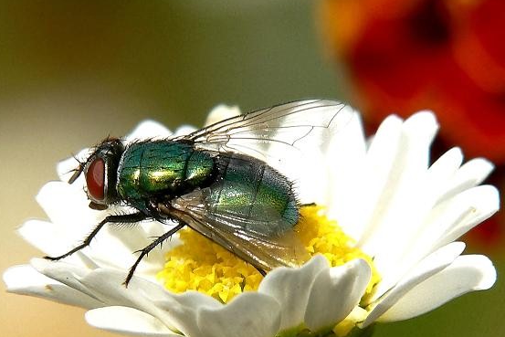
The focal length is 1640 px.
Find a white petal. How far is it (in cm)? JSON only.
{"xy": [395, 178], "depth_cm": 7.4}
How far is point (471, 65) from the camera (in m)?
0.097
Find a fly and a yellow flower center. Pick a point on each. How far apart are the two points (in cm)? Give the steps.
Fly: pixel (216, 182), depth ≈ 7.3 cm
Yellow flower center: pixel (241, 274), depth ≈ 7.0 cm
Gap across the image ≈ 0.4 cm
Depth gap = 7.3 − 7.0 = 0.3 cm
Straight-line distance = √(gap across the image² + depth gap²) = √(0.4² + 0.3²) = 0.5 cm
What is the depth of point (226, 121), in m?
0.084
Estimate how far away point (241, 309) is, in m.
0.062
